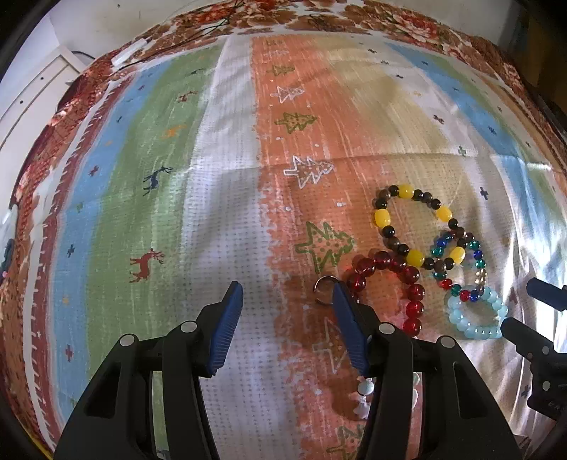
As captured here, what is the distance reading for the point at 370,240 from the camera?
0.498 ft

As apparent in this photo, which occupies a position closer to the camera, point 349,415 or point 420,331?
point 349,415

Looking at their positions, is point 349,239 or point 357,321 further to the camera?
point 349,239

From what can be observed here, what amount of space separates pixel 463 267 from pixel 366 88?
0.242 metres

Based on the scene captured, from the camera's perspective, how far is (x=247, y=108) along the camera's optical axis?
0.712ft

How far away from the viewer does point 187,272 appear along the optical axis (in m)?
0.142

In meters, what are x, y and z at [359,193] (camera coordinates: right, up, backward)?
(0.058, 0.032, -0.167)

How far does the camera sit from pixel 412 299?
0.420 ft

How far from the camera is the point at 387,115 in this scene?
20.4 centimetres

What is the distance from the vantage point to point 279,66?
0.846 ft

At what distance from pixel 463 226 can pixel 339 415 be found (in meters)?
0.183

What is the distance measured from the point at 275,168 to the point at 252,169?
2.0cm

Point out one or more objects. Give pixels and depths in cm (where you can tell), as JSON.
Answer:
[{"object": "red bracelet", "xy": [390, 286]}, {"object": "striped cloth", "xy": [176, 176], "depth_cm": 17.7}, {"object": "floral bedspread", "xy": [408, 25]}, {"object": "small silver ring", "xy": [325, 288]}]

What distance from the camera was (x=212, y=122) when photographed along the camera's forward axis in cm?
20.9

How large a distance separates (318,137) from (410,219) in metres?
0.113

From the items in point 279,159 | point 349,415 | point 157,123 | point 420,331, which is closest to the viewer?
point 349,415

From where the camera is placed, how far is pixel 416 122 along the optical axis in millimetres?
199

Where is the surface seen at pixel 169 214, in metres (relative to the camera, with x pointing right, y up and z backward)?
(-0.098, 0.016, -0.161)
